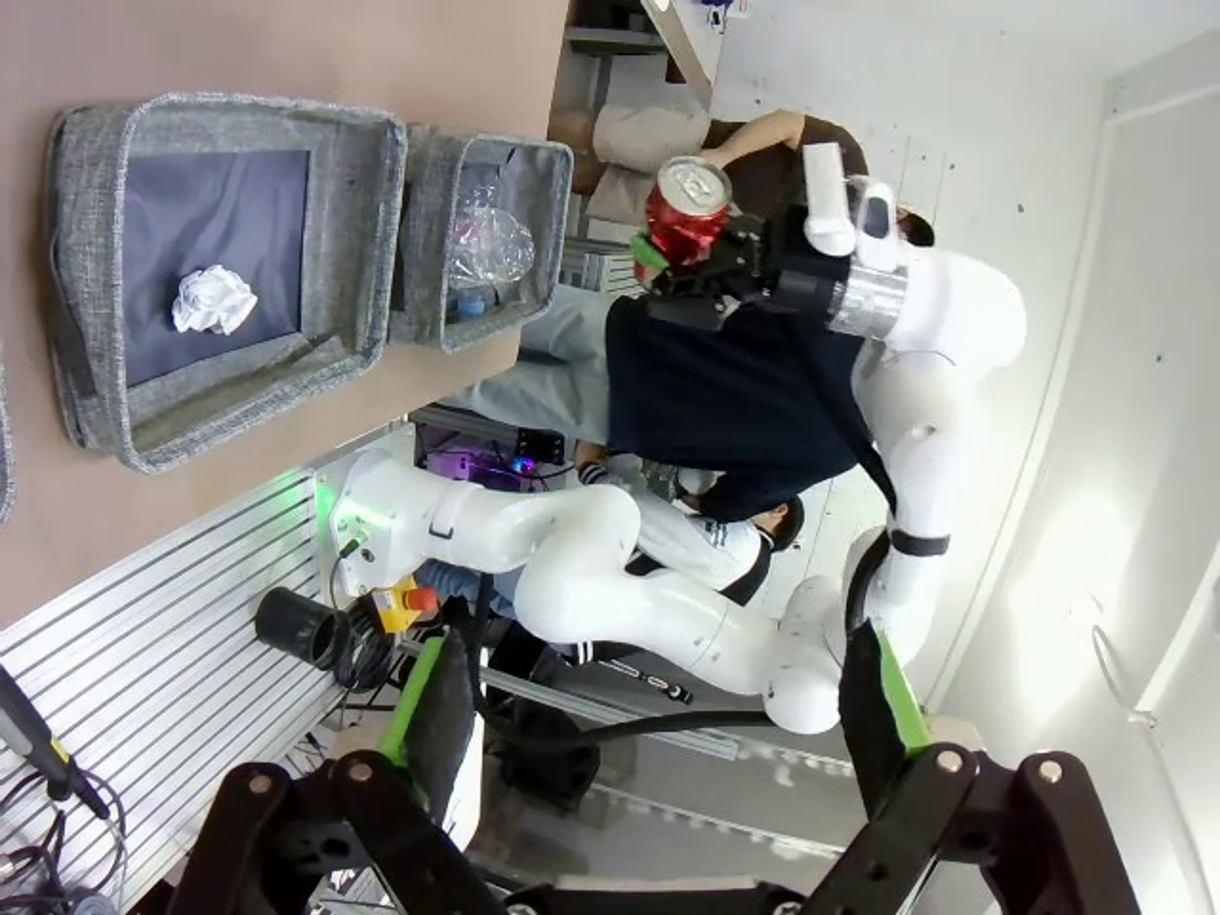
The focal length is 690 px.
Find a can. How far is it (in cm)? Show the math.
Position in the image: (692, 195)
Edge pixels: (648, 197), (723, 225)
Size in pixels = √((723 - 648)² + (225 - 197)²) = 80 px
True size ≈ 5.8 cm
Distance from the camera = focal length · true size / size in pixels = 690 · 5.8 / 80 = 50.0 cm
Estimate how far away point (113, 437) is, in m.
0.321
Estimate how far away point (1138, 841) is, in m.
1.458
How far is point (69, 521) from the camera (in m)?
0.358
